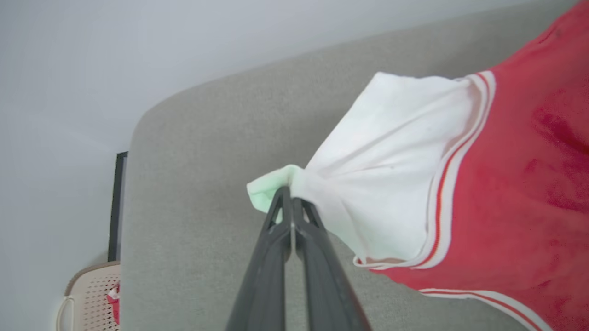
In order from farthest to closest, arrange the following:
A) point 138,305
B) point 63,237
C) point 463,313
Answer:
point 63,237, point 138,305, point 463,313

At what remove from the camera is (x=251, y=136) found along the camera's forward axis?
29.2 centimetres

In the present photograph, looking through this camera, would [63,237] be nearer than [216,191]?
No

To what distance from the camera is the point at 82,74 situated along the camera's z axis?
0.43m

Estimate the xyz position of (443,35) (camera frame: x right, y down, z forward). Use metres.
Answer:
(0.208, -0.171, 0.303)

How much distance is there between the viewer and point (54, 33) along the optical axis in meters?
0.35

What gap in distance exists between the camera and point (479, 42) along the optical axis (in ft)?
0.95

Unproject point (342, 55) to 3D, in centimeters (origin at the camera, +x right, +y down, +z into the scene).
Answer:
(6.9, -14.6, 31.7)

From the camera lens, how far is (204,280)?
24.6 cm

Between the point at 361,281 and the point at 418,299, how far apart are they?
0.06 meters

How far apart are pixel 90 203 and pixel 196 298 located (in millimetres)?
637

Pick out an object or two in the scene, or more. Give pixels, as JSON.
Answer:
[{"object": "laundry basket", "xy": [87, 299]}]

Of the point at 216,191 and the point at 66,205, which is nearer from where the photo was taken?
the point at 216,191

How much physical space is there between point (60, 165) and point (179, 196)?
537 millimetres

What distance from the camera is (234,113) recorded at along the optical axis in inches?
12.26

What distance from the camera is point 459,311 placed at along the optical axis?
0.658 ft

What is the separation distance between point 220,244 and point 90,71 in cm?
45.3

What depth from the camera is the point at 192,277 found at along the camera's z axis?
249 millimetres
